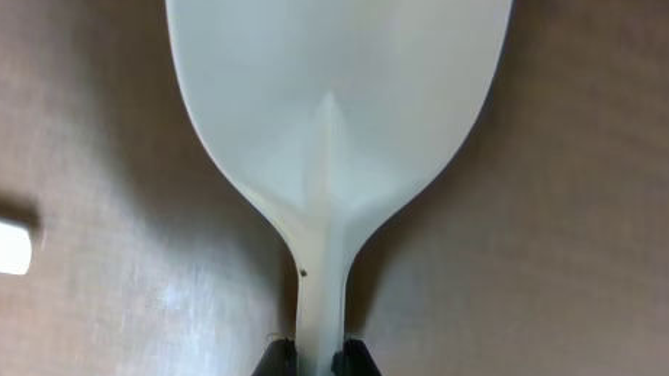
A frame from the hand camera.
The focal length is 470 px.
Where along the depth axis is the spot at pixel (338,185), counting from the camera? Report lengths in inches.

2.9 inches.

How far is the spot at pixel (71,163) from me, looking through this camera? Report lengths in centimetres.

7.3 centimetres.

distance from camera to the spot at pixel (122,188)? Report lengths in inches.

3.0 inches.

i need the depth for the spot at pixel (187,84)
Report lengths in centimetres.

6.5 centimetres.

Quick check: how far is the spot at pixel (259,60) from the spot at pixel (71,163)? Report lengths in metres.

0.036 metres.

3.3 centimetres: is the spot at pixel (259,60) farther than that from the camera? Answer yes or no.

Yes.

